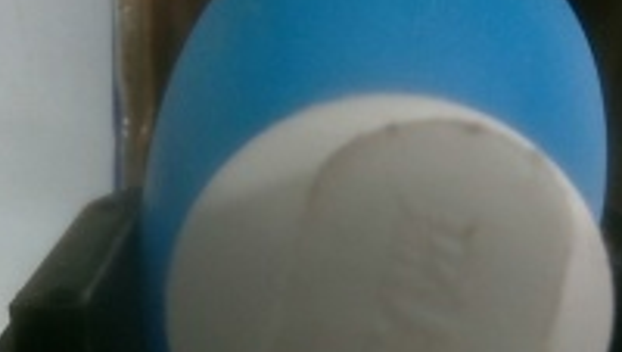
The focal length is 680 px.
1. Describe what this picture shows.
A blurry close-up of a blue bottle with a round white cap facing the camera, with a dark object at the lower left and a pale surface behind it.
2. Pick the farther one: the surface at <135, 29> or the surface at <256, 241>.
The surface at <135, 29>.
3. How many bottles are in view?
One
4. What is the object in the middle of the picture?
A blue bottle with a white cap
